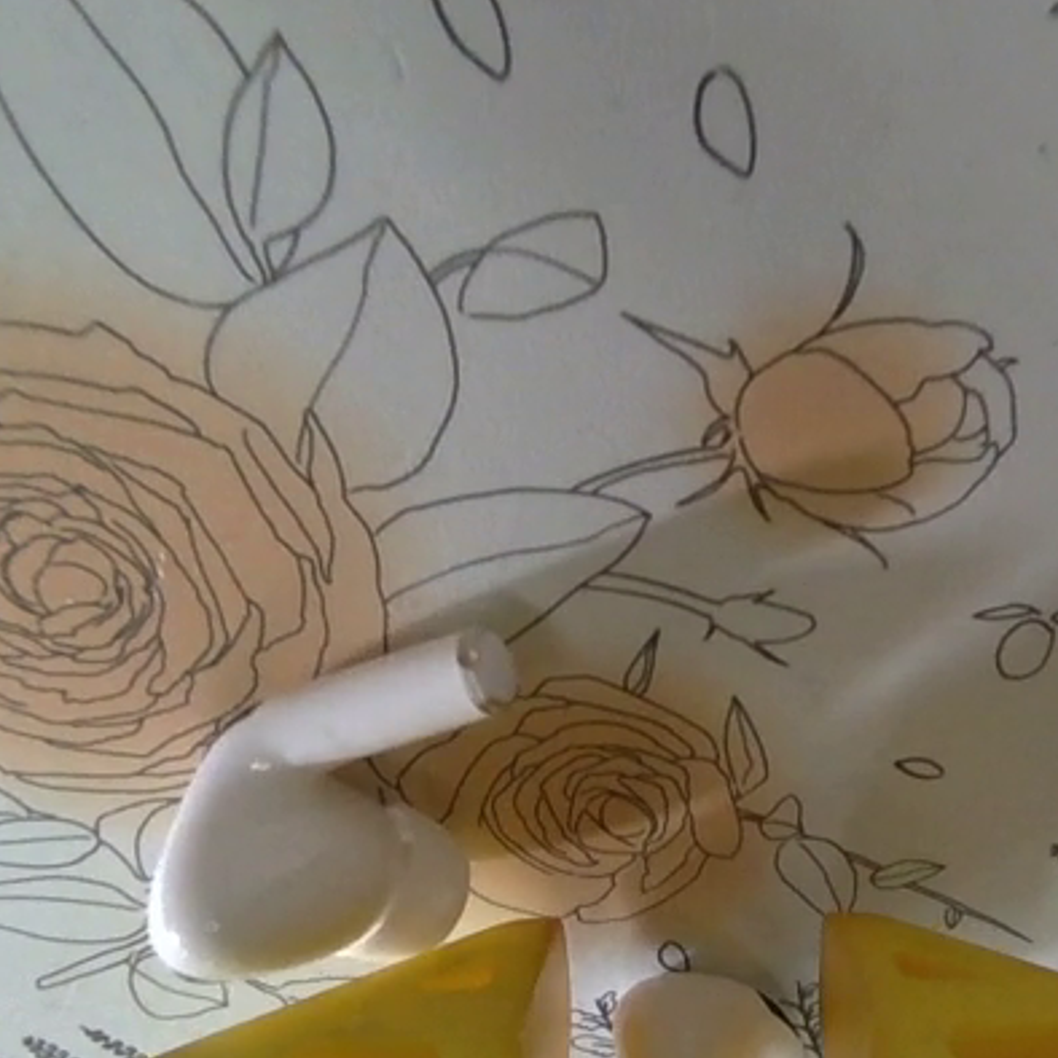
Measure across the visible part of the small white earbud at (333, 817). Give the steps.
Real span ≈ 2.0 cm
Endpoints: (317, 679), (349, 951)
Apparent span = √((349 − 317)² + (951 − 679)²) = 274 px
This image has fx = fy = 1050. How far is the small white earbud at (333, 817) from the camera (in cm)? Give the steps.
Depth = focal length × real span / apparent span = 1050 × 2.0 / 274 = 7.7 cm
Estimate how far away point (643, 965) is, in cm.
9.7
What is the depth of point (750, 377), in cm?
6.9
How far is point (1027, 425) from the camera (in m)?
0.073
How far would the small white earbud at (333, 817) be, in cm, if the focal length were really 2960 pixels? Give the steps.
Depth = focal length × real span / apparent span = 2960 × 2.0 / 274 = 21.6 cm
